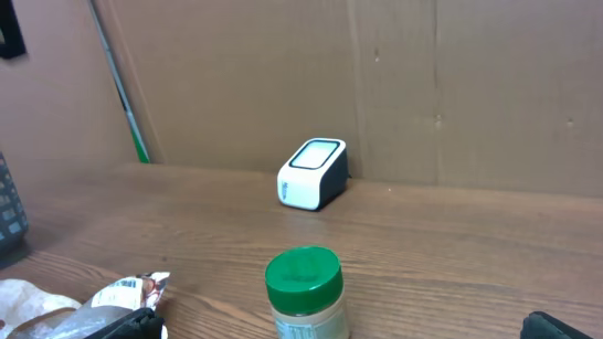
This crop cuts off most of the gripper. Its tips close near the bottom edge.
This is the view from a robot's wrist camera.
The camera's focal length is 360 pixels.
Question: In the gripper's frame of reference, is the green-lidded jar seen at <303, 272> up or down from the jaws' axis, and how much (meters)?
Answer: down by 0.113 m

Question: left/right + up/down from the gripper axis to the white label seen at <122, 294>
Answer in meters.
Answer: left by 0.223 m and down by 0.157 m

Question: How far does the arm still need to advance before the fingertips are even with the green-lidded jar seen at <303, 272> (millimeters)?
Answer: about 178 mm

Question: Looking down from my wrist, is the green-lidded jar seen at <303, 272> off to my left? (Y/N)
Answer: Y

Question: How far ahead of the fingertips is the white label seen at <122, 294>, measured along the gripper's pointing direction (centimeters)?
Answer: about 20.1 cm

